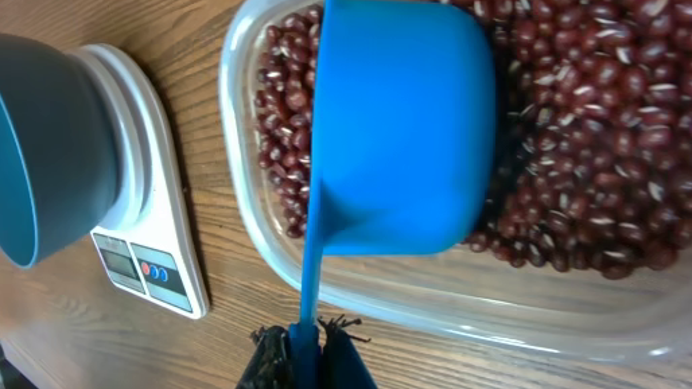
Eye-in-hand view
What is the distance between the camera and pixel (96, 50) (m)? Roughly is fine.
0.31 metres
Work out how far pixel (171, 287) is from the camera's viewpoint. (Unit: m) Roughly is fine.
0.35 metres
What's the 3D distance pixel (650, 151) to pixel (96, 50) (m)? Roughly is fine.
0.34 metres
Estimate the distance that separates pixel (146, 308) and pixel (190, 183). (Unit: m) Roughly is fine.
0.18 metres
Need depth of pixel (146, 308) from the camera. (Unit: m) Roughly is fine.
0.43 metres
